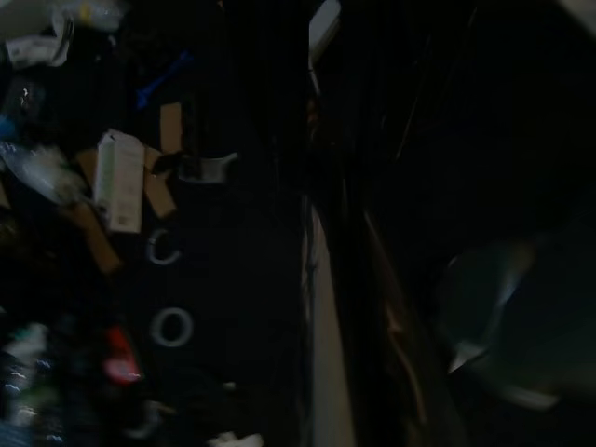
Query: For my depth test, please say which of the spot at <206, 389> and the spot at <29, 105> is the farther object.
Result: The spot at <29, 105>.
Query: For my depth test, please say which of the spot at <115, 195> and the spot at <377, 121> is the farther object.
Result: The spot at <115, 195>.
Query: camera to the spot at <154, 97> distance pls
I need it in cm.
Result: About 62.6 centimetres.
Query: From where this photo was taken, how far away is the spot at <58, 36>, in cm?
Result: About 66.0 centimetres.
